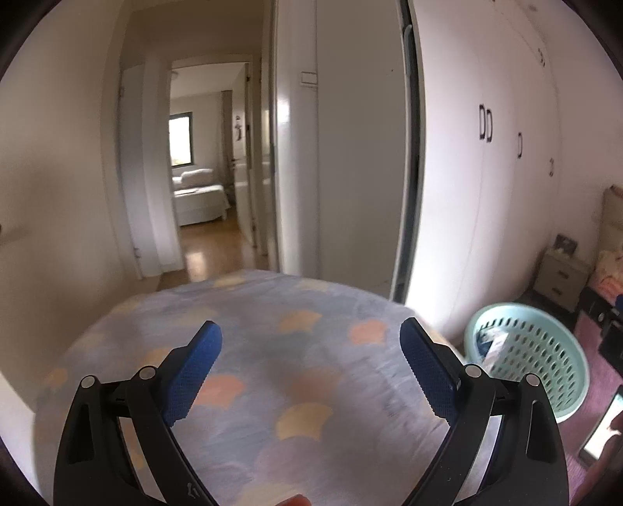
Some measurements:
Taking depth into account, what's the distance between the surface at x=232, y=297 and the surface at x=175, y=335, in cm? 11.0 centimeters
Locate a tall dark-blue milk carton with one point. tall dark-blue milk carton not found
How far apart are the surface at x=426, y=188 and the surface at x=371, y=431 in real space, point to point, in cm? 51.3 centimeters
